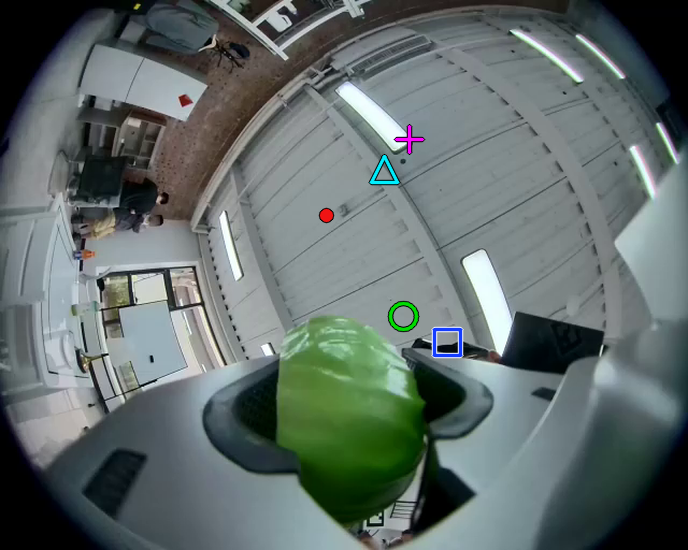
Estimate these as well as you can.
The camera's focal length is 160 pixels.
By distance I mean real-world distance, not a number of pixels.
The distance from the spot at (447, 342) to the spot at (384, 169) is 178 cm.
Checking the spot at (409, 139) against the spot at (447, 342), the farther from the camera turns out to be the spot at (447, 342).
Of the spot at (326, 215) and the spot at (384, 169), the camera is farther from the spot at (326, 215).
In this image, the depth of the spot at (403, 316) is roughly 159 cm.
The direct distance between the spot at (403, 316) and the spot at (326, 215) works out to 142 cm.
